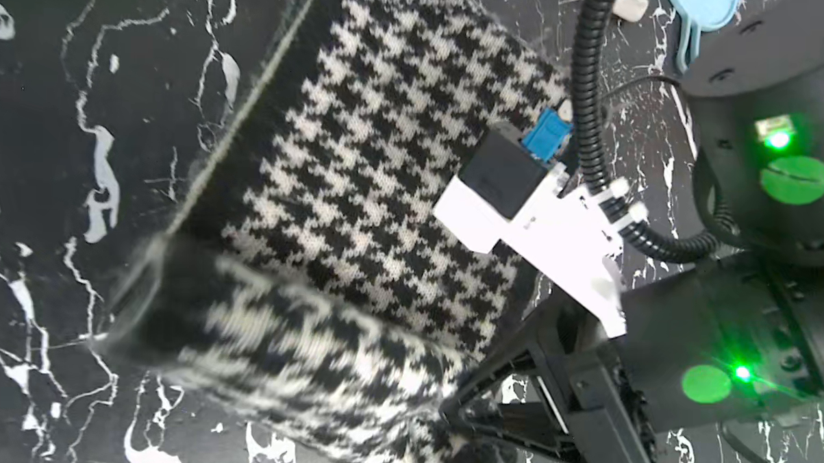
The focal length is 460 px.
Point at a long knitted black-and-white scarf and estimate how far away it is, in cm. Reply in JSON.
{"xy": [308, 301], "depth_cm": 21.3}
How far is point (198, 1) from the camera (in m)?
0.244
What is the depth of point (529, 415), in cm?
22.9
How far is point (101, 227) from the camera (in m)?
0.216
